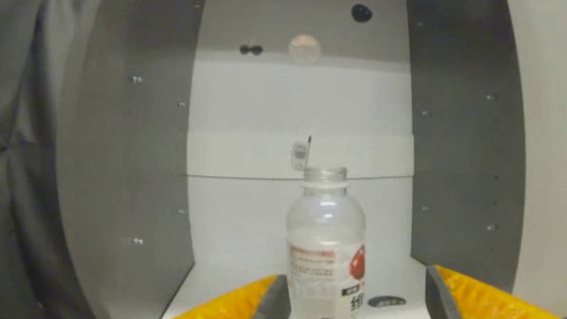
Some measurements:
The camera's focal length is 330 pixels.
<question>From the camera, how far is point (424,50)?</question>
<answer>It's about 43.5 centimetres away.</answer>
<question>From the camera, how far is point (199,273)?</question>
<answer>It's about 46.3 centimetres away.</answer>
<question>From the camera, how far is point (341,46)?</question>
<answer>It's about 48.6 centimetres away.</answer>
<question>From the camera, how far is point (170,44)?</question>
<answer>It's about 35.0 centimetres away.</answer>
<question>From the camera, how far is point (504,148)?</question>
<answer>It's about 26.3 centimetres away.</answer>
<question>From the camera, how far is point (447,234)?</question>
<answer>It's about 38.2 centimetres away.</answer>
